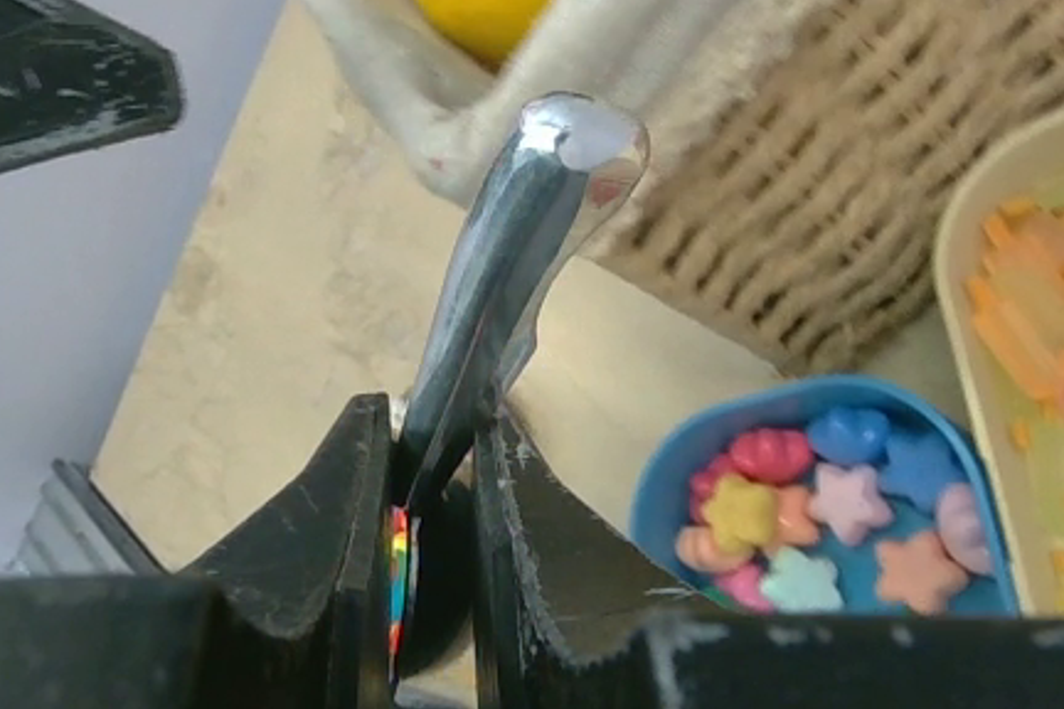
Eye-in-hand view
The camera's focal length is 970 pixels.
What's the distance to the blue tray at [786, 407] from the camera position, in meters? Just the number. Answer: 0.282
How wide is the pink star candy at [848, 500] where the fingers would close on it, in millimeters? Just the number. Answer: 22
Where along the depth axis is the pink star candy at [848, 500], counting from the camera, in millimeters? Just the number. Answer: 276
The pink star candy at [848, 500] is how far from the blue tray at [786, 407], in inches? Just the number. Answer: 1.2
